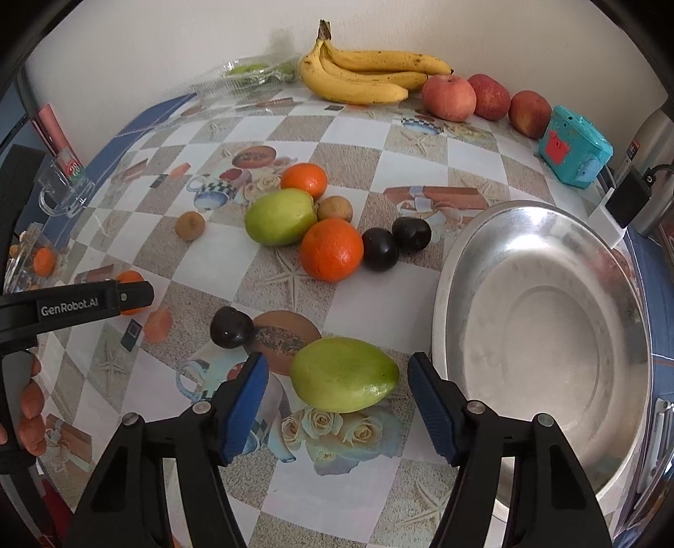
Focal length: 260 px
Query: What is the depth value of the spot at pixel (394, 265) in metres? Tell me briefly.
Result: 0.163 metres.
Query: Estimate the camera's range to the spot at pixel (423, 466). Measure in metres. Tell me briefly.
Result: Looks like 0.115 metres.
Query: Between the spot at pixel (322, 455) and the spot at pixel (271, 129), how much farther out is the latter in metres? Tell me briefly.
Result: I'd say 0.138 metres.
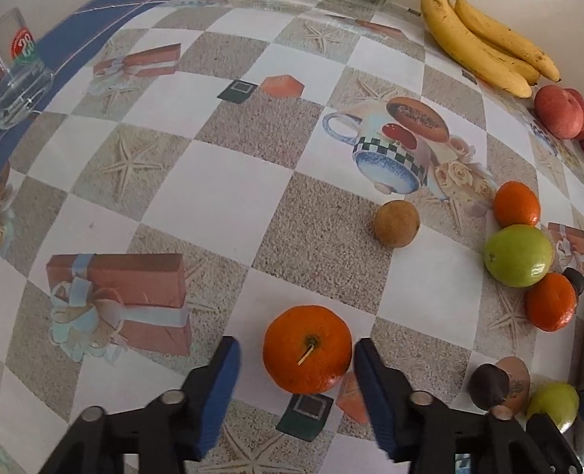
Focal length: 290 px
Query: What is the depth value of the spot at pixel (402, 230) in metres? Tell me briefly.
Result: 0.129 metres.
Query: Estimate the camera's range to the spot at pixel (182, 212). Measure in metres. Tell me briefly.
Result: Looks like 0.142 metres.
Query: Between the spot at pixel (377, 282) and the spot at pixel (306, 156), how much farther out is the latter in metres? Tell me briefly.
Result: I'd say 0.024 metres.
